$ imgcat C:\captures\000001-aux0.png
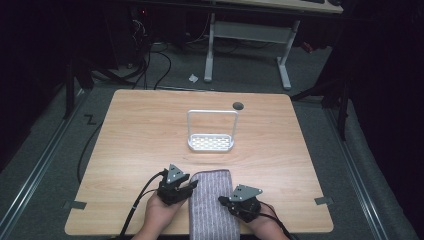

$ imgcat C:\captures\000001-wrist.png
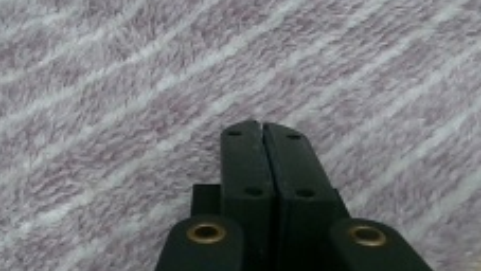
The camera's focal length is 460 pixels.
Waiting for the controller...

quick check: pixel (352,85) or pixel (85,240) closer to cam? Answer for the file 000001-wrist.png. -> pixel (85,240)
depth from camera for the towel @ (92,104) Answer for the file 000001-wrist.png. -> 128 millimeters
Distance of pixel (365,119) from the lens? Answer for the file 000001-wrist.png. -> 127 millimeters
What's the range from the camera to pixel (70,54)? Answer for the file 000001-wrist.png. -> 139 millimeters
